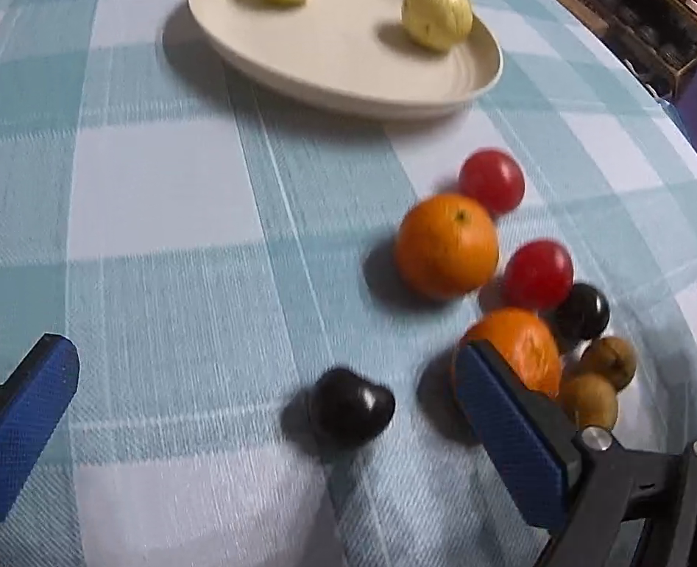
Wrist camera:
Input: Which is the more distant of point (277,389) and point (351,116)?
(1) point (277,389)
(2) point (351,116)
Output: (2)
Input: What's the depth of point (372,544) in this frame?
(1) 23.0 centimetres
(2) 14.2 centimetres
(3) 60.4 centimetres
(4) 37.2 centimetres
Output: (2)
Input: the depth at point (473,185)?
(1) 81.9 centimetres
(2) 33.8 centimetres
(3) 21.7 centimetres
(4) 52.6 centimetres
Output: (3)
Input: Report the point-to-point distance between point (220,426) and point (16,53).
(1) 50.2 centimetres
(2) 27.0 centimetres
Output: (2)
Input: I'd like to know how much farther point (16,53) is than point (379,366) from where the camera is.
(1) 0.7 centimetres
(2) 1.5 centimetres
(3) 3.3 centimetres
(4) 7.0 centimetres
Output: (3)
